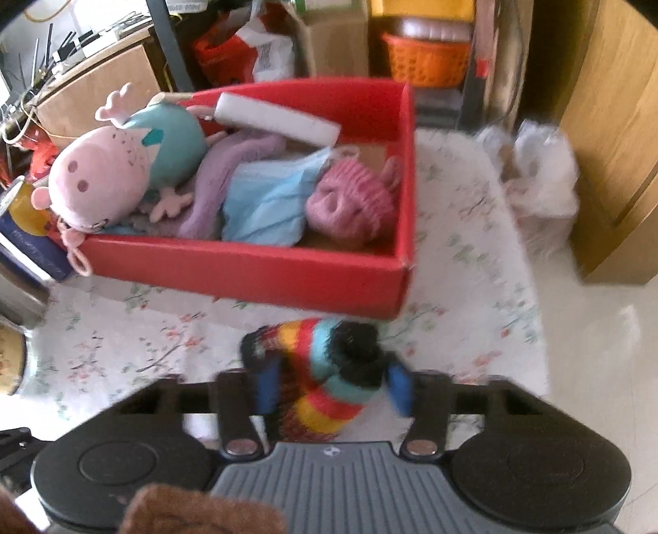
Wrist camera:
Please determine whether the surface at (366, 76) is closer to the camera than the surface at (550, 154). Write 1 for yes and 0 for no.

0

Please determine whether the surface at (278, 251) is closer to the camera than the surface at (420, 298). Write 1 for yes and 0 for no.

1

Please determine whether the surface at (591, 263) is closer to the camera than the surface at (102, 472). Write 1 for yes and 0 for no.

0

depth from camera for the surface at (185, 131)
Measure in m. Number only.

0.194

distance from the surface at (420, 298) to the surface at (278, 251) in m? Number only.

0.103

